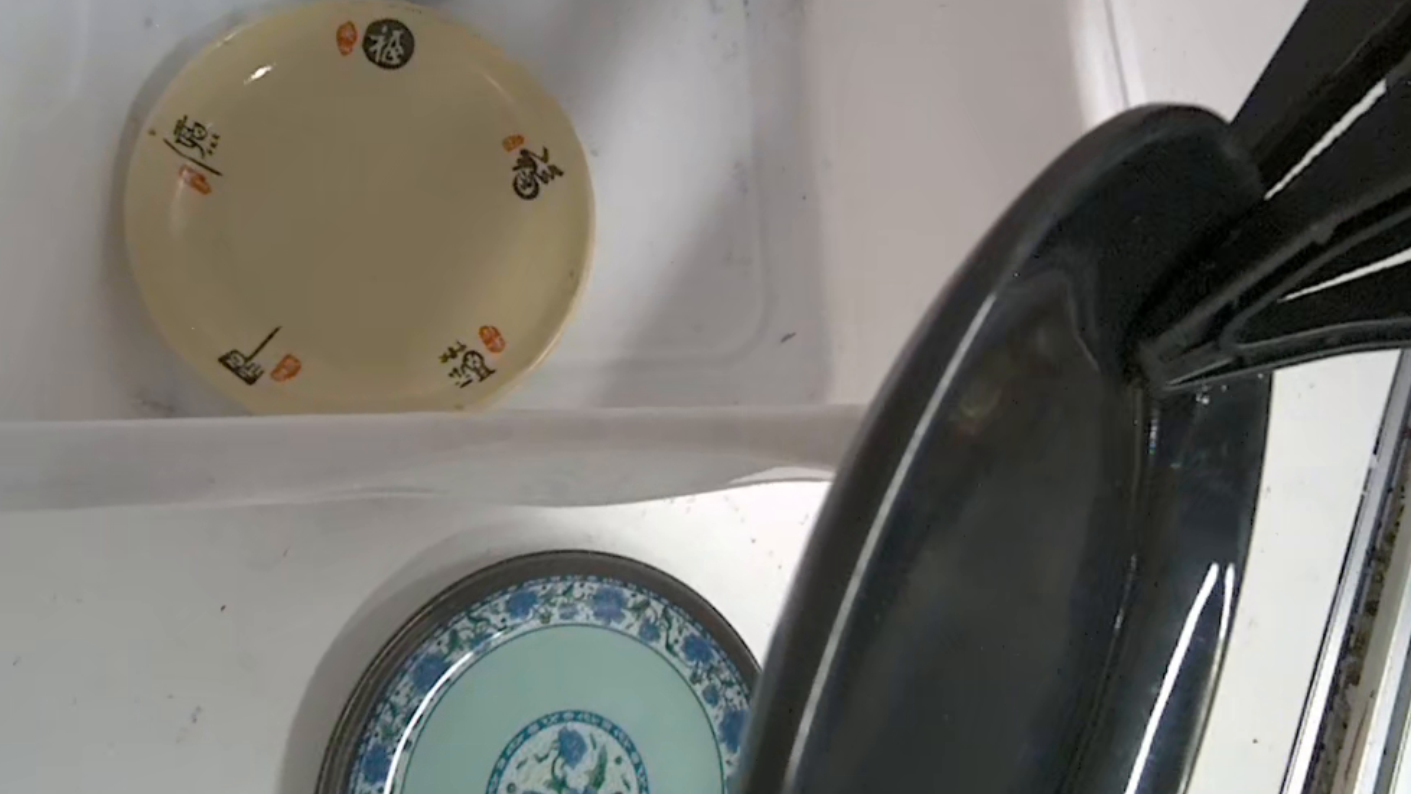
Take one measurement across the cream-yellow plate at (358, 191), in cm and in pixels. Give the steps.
Actual span ≈ 15.2 cm
Opposite edges: (124, 204), (590, 204)
Apparent span = 590 − 124 = 466 px
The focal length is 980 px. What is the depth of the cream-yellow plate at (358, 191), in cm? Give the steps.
Distance = focal length × actual span ÷ apparent span = 980 × 15.2 ÷ 466 = 32.0 cm
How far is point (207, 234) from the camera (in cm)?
32.8
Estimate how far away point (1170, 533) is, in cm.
16.7
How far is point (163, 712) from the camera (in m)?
0.302
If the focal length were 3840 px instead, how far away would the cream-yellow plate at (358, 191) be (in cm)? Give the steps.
Distance = focal length × actual span ÷ apparent span = 3840 × 15.2 ÷ 466 = 125.3 cm
